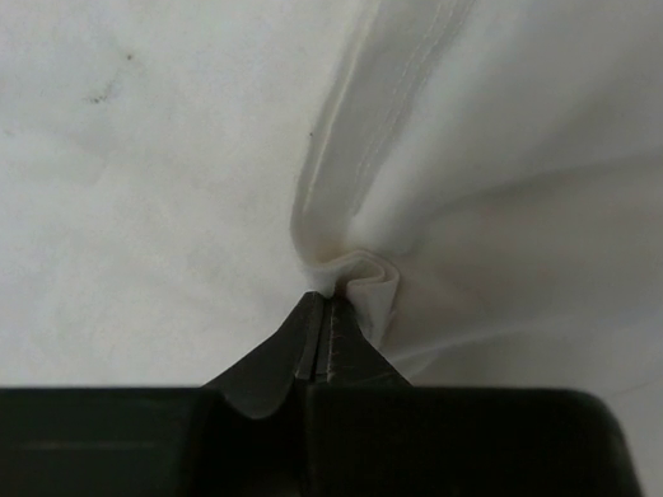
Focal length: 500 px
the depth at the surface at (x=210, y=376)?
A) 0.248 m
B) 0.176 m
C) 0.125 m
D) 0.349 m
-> B) 0.176 m
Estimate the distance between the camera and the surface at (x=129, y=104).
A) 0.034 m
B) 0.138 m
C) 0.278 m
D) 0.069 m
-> B) 0.138 m
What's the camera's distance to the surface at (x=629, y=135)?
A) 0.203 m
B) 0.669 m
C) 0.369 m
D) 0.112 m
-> D) 0.112 m
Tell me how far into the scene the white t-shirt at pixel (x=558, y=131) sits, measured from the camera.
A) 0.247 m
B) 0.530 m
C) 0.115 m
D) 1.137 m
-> C) 0.115 m
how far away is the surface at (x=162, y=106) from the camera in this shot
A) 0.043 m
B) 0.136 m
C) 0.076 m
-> B) 0.136 m
